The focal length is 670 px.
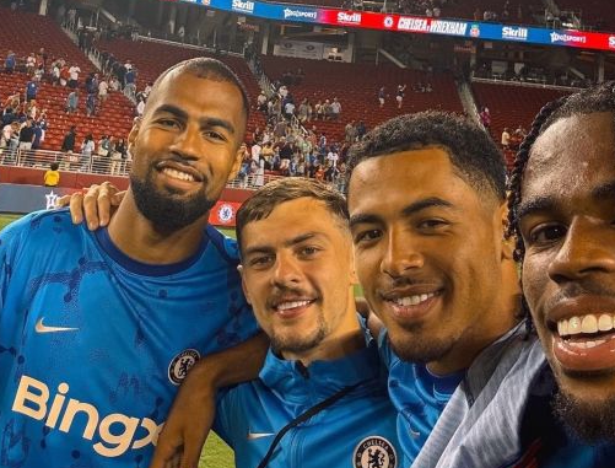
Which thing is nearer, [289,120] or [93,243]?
[93,243]

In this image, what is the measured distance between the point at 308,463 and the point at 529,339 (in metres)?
0.78

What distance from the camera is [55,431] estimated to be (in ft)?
7.15

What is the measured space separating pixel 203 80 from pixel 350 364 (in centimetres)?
115

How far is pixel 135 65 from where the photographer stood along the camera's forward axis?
2950cm

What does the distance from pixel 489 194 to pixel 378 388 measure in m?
0.73

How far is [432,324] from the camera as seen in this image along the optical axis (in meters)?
1.96

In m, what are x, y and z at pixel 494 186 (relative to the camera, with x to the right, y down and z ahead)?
(0.61, -0.16, 2.20)

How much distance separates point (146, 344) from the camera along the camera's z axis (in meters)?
2.30

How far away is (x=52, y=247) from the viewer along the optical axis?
2.35 m

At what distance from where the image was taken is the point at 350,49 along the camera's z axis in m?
35.6

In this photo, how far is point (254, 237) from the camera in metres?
2.36

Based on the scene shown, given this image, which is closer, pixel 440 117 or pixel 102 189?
pixel 440 117

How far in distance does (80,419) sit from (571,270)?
1.63 metres

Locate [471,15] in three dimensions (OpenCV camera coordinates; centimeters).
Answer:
(862, -1146, 3512)

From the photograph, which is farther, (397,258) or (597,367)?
(397,258)

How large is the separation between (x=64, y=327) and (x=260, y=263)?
27.5 inches

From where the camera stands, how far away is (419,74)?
34824 mm

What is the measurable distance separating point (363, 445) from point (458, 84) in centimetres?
3455

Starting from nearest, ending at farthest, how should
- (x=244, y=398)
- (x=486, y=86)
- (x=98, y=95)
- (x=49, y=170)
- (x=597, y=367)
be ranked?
(x=597, y=367) < (x=244, y=398) < (x=49, y=170) < (x=98, y=95) < (x=486, y=86)

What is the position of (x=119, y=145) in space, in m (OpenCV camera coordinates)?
(-5.88, -2.77, 20.88)

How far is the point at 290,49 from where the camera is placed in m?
35.6

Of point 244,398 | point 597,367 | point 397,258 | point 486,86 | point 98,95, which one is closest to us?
point 597,367
